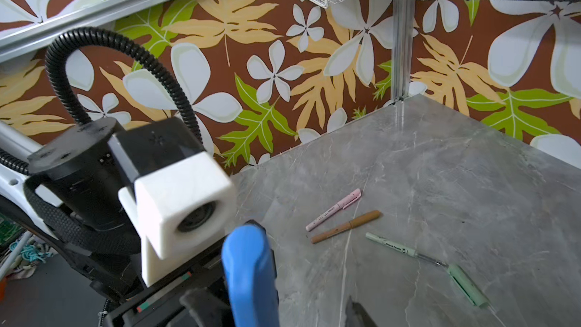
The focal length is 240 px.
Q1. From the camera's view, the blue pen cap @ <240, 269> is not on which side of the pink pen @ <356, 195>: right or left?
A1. Right

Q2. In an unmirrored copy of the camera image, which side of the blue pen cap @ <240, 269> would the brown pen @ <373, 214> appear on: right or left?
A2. Right

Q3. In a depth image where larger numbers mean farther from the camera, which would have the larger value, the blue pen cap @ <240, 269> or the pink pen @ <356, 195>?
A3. The pink pen

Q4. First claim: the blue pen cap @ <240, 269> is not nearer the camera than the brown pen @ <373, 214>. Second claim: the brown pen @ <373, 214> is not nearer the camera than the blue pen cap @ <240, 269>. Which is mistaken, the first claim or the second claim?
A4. The first claim

